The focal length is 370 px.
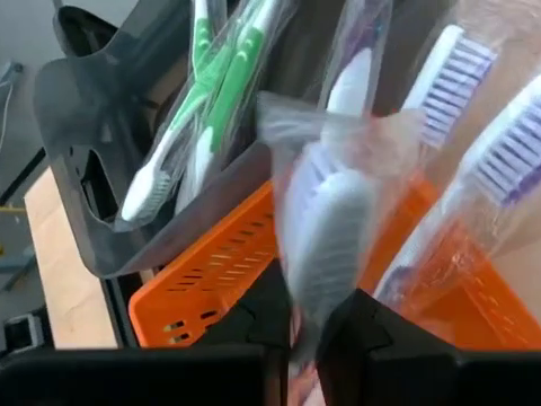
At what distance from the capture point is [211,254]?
0.173 metres

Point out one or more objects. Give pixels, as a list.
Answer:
- clear crinkled wrapper (330, 220)

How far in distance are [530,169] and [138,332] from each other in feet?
0.574

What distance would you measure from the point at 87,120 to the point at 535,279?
248 millimetres

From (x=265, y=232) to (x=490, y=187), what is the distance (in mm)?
100

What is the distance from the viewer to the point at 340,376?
2.78 inches

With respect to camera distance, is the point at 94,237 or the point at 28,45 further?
the point at 28,45

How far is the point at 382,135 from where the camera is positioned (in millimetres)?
105

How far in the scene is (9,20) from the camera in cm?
235.2

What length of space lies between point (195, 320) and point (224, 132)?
10.5 centimetres

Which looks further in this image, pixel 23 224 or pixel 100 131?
pixel 23 224

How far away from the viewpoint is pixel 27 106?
6.890ft

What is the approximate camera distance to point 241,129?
0.599 feet

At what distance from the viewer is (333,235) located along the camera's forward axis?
0.239ft

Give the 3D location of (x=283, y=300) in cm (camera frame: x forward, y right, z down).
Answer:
(7.7, 0.3, 2.1)

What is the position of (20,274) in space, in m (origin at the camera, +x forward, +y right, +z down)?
(1.900, -1.342, 0.385)

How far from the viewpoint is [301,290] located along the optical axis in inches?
3.09

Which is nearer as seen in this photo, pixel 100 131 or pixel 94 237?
pixel 94 237
